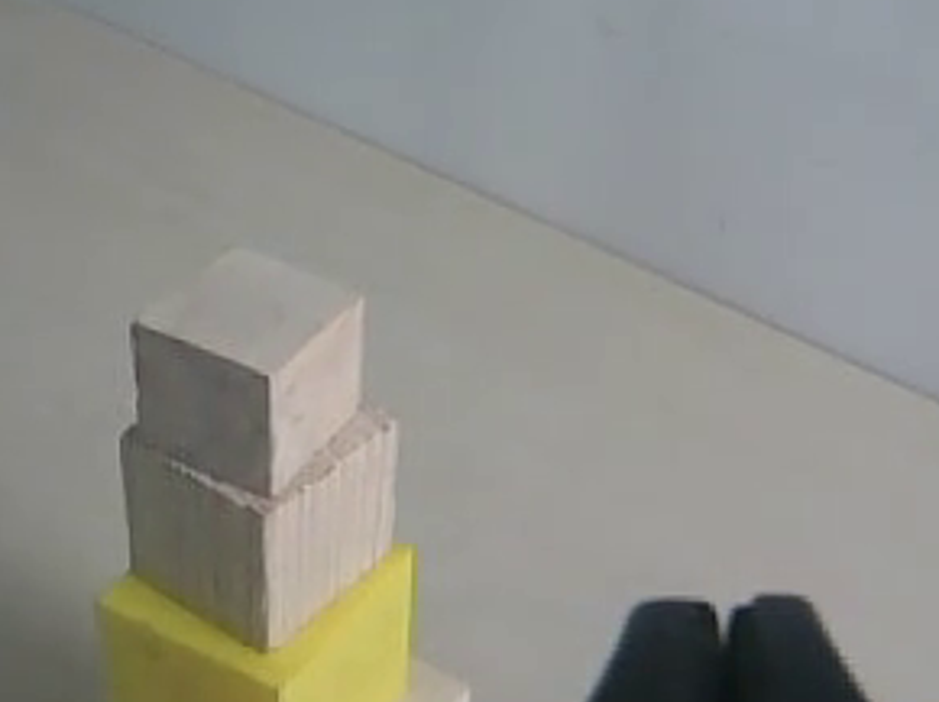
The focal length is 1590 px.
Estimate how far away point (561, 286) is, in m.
0.82
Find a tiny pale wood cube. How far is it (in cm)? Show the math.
Location: (260, 564)
Endpoints: (131, 544), (392, 523)
Apparent size = √((392 − 131)² + (544 − 523)²) = 262 px
True size ≈ 6.7 cm
Distance from the camera = focal length × true size ÷ apparent size = 1590 × 6.7 ÷ 262 = 40.7 cm
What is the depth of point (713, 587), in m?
0.66
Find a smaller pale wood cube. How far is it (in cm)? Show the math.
Location: (250, 354)
Endpoints: (133, 326), (354, 411)
Apparent size = √((354 − 133)² + (411 − 326)²) = 237 px
True size ≈ 6.0 cm
Distance from the camera = focal length × true size ÷ apparent size = 1590 × 6.0 ÷ 237 = 40.3 cm
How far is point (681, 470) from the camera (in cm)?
71.4
